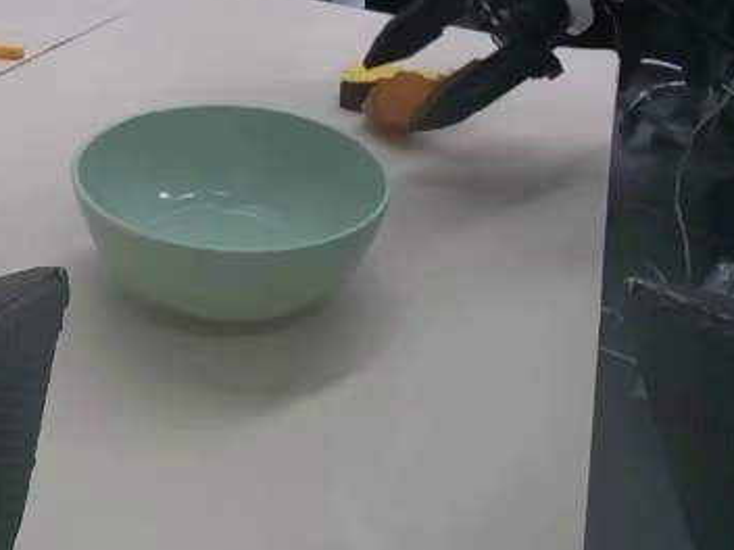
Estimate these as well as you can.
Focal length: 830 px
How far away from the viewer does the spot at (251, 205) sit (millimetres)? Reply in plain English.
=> The spot at (251, 205) sits 393 millimetres from the camera.
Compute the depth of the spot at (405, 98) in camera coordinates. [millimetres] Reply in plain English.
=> The camera sees the spot at (405, 98) at a depth of 496 millimetres.
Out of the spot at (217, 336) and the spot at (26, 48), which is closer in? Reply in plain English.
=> In this photo, of the spot at (217, 336) and the spot at (26, 48), the one closer to the camera is the spot at (217, 336).
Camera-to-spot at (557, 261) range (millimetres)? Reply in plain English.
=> In this image, the depth of the spot at (557, 261) is roughly 420 millimetres.
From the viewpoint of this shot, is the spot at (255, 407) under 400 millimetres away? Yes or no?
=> yes
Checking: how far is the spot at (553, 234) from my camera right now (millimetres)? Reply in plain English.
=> The image puts the spot at (553, 234) at a depth of 441 millimetres.
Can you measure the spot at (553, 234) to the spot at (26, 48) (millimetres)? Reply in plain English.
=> The actual distance between the spot at (553, 234) and the spot at (26, 48) is close to 401 millimetres.
